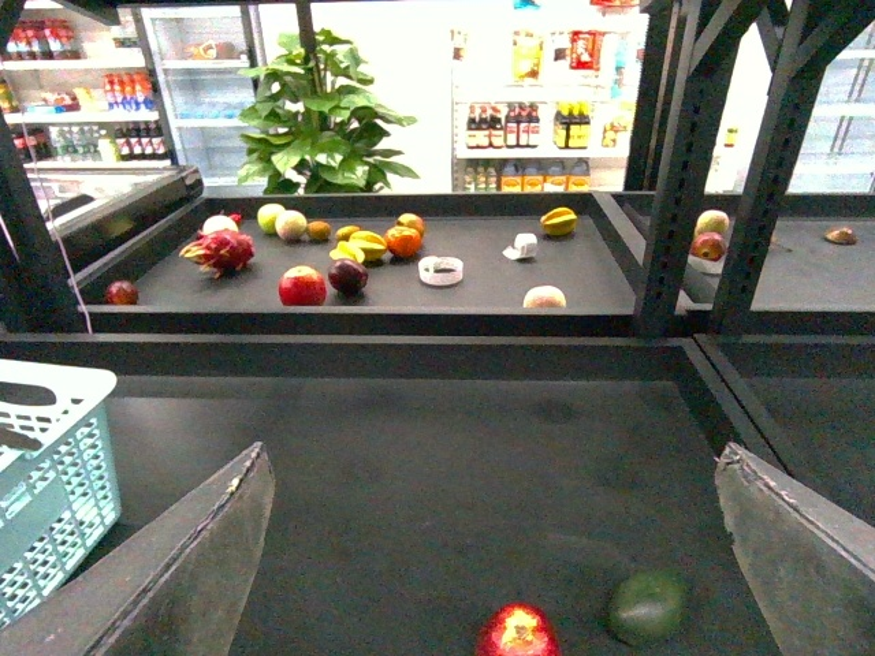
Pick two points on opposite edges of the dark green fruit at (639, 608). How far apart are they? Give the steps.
Actual size ≈ 6.8 cm
Edges: (607, 608), (684, 608)
Size in pixels = 684 - 607 = 77 px
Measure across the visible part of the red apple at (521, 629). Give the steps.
Actual size ≈ 5.8 cm
Edges: (483, 629), (551, 629)
Size in pixels = 551 - 483 = 68 px
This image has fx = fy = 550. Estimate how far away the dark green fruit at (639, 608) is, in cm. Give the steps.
Distance = focal length × actual size / size in pixels = 550 × 6.8 / 77 = 48.6 cm
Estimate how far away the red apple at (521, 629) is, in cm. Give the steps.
Distance = focal length × actual size / size in pixels = 550 × 5.8 / 68 = 46.9 cm
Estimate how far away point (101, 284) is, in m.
1.126
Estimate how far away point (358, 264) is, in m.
1.175
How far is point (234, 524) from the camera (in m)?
0.082
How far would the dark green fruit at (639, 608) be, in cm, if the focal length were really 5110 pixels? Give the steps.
Distance = focal length × actual size / size in pixels = 5110 × 6.8 / 77 = 451.3 cm
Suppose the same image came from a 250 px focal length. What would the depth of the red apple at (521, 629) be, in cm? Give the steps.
Distance = focal length × actual size / size in pixels = 250 × 5.8 / 68 = 21.3 cm
